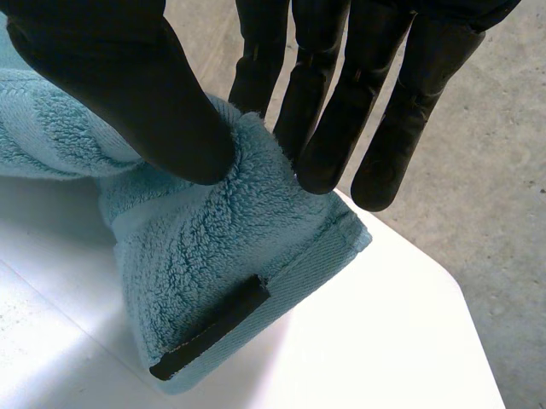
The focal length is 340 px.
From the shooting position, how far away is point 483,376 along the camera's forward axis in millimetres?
401

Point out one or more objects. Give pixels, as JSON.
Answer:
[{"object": "plain black tag", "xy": [210, 327]}]

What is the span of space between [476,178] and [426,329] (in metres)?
0.318

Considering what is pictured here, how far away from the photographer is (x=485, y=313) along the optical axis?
0.651 meters

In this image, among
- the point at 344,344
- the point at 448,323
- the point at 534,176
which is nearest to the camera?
the point at 344,344

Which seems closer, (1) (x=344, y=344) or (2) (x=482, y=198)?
(1) (x=344, y=344)

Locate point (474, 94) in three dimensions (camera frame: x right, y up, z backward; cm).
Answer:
(34.1, 18.0, -55.5)

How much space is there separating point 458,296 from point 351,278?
0.286 meters

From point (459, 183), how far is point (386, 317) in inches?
13.60

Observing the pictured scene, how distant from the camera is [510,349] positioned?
0.653 m

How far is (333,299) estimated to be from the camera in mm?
347

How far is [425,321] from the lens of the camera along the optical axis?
1.398 ft

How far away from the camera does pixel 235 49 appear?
662 millimetres

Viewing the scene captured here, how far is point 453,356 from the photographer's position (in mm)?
397

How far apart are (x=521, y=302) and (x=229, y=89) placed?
27.55 inches

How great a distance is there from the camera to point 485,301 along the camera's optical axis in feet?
2.111

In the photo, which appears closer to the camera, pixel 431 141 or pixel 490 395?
pixel 490 395

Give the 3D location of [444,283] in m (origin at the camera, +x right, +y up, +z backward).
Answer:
(0.302, -0.142, -0.579)
